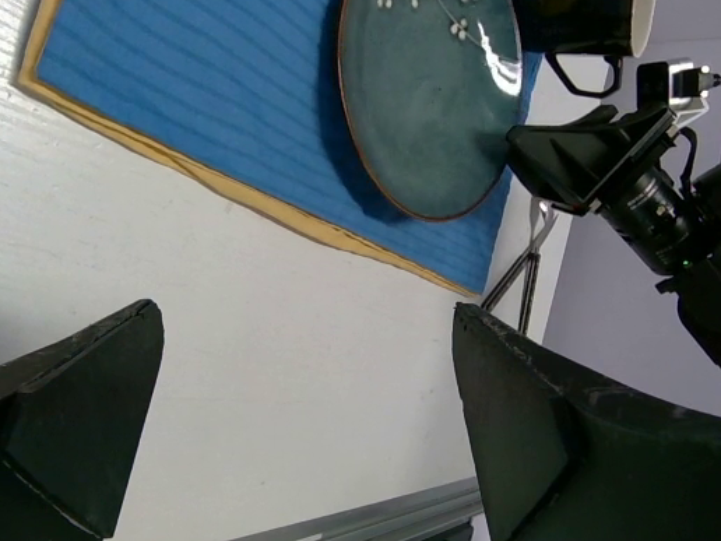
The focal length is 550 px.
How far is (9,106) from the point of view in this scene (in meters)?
0.200

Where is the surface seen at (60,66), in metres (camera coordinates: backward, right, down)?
(-0.202, -0.116, -0.079)

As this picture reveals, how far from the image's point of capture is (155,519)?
0.301 meters

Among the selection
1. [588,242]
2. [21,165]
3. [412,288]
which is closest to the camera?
[21,165]

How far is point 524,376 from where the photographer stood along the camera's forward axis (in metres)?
0.096

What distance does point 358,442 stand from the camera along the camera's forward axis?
461 mm

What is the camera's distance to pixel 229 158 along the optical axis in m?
0.284

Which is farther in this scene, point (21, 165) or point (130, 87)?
point (130, 87)

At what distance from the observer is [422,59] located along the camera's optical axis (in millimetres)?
402

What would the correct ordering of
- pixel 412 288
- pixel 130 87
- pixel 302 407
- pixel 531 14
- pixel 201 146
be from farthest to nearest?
pixel 531 14, pixel 412 288, pixel 302 407, pixel 201 146, pixel 130 87

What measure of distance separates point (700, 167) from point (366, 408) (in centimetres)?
66.2

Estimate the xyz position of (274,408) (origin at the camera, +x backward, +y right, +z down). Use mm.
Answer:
(-365, -57, 92)

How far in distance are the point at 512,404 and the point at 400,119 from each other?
12.50 inches

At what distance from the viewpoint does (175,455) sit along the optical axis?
304 mm

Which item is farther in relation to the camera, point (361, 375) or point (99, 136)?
point (361, 375)

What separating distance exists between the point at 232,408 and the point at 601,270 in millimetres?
696

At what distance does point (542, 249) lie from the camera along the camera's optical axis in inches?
29.55

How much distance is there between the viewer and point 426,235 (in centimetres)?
47.4

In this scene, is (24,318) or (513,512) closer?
(513,512)

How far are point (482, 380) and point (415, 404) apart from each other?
42.7cm

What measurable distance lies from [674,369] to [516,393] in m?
0.810

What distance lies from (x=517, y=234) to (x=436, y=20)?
31.9 centimetres

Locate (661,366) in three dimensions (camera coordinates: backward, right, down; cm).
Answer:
(-79.9, 42.3, 13.5)
